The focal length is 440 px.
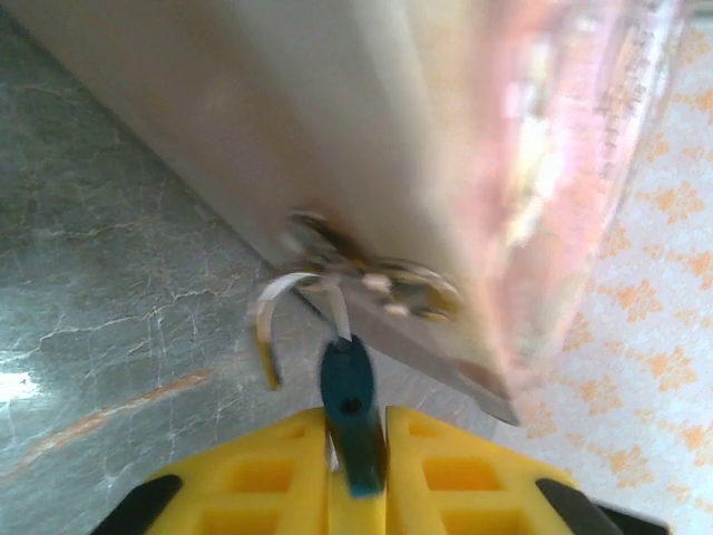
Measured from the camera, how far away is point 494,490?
6.6 cm

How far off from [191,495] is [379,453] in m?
0.035

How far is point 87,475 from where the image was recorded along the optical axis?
128 mm

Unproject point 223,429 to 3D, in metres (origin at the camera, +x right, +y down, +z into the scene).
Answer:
(-0.049, 0.062, 0.167)

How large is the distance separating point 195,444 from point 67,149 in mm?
109

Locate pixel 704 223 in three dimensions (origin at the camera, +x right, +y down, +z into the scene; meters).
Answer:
(0.466, -0.059, 0.571)

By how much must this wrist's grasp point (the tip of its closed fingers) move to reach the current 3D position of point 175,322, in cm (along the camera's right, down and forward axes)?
(-5.5, -1.8, 4.0)

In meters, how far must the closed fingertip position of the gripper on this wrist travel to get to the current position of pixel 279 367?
0.091

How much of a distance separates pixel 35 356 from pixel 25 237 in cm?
3.0

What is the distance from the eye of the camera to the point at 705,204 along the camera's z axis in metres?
0.574

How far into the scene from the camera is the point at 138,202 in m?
0.113

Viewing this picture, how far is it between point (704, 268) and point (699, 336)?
0.089m

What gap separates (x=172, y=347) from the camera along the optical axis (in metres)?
0.136

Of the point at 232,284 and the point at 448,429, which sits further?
the point at 232,284

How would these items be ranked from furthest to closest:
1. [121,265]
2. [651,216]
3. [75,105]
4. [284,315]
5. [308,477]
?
[651,216] → [284,315] → [121,265] → [75,105] → [308,477]

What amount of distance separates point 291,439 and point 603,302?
65.9 centimetres

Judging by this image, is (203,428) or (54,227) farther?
(203,428)

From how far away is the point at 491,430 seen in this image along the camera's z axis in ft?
1.909

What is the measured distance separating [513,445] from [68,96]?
70.8cm

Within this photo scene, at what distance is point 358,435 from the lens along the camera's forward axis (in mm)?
77

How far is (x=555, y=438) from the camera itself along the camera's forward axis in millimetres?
629

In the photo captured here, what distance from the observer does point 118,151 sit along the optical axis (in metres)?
0.105

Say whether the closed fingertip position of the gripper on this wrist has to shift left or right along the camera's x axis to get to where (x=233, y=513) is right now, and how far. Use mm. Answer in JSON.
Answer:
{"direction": "left", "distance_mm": 17}

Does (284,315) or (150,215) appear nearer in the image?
(150,215)

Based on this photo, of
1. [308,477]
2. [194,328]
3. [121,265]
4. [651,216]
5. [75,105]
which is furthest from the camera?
[651,216]

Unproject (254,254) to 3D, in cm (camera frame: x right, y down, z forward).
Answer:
(-3.3, -0.5, 15.1)

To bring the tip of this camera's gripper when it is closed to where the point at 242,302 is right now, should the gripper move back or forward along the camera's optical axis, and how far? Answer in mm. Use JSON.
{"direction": "forward", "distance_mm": 60}
